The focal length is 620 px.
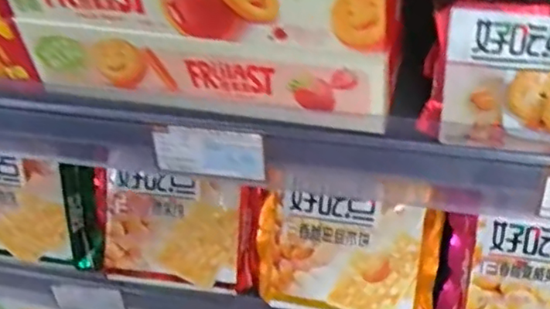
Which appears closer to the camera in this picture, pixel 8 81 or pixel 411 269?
pixel 8 81

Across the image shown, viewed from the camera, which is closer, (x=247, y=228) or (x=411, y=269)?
(x=411, y=269)

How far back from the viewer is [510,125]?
33.3cm

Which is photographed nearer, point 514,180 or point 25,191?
point 514,180

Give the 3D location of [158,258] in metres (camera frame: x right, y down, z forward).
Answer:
(-0.100, 0.091, 0.551)

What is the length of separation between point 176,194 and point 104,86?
15.3 centimetres

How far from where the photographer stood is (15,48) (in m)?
0.404

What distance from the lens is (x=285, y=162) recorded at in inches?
15.49

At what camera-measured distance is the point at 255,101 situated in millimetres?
374

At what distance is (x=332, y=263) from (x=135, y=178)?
18.1 cm

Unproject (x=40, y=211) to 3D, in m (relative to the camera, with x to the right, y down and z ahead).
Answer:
(-0.201, 0.049, 0.556)

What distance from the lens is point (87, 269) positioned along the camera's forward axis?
1.904 feet

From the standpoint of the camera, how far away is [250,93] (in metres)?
0.373

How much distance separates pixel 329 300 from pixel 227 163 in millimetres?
171

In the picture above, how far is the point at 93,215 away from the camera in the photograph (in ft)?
1.882

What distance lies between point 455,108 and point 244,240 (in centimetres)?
25.5

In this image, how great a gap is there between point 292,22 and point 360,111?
6.7cm

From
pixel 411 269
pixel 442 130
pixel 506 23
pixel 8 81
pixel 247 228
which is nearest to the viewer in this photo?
pixel 506 23

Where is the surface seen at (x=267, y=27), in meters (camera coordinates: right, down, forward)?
(-0.003, -0.068, 0.334)

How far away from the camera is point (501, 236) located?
0.443 metres

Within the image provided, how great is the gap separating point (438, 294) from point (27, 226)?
14.34 inches

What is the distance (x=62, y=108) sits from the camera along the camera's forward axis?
1.374ft

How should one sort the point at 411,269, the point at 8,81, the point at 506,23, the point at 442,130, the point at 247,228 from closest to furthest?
the point at 506,23
the point at 442,130
the point at 8,81
the point at 411,269
the point at 247,228
